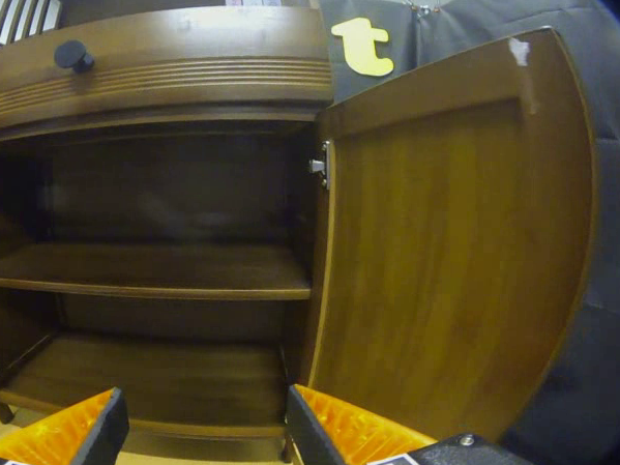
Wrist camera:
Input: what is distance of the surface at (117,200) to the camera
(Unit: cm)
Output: 56.2 centimeters
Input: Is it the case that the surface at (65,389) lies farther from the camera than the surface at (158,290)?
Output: yes
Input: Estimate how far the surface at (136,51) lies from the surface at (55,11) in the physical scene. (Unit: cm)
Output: 54.7 centimeters
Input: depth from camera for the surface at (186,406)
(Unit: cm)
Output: 44.4 centimeters
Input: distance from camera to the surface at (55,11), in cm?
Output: 43.6 centimeters
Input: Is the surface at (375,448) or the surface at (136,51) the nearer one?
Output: the surface at (375,448)
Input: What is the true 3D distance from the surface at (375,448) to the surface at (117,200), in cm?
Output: 63.8 centimeters
